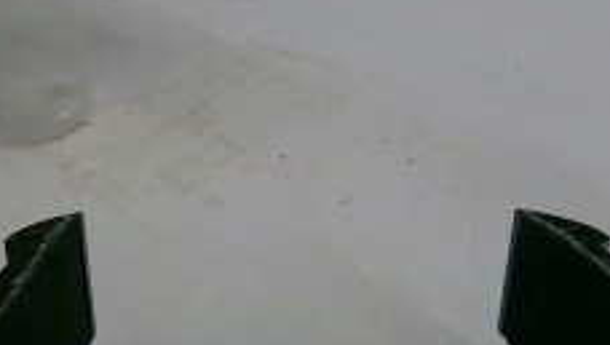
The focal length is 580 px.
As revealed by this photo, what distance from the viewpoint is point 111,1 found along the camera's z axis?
0.32 m

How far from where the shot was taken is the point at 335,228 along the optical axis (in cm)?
18.1

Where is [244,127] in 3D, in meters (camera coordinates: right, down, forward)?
(-0.024, -0.017, 0.225)

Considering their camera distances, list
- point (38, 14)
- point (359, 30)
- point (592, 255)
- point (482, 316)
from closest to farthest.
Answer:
point (592, 255), point (482, 316), point (38, 14), point (359, 30)

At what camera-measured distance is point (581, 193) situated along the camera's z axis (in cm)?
19.9

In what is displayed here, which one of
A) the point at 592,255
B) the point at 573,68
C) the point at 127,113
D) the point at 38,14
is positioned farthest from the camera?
the point at 573,68

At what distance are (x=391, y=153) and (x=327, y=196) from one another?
0.03m

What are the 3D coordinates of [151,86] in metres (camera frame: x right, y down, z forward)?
(-0.066, -0.037, 0.247)

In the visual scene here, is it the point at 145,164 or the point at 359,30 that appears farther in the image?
the point at 359,30

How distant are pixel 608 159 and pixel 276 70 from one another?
5.18 inches

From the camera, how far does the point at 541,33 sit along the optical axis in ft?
0.96

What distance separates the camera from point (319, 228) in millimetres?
181

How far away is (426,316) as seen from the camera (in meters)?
0.15

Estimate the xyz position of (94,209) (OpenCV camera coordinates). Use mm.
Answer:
(-69, 12, 183)

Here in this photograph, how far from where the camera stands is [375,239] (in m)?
0.18

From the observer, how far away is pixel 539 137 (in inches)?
8.82

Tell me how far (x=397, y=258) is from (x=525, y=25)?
17.9 cm

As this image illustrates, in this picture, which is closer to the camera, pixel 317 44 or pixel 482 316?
pixel 482 316

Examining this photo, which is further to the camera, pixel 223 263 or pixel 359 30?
pixel 359 30

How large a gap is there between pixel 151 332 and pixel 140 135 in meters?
0.09

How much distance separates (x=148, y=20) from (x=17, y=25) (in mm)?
119

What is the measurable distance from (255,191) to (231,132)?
0.120 ft

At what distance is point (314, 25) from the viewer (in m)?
0.30
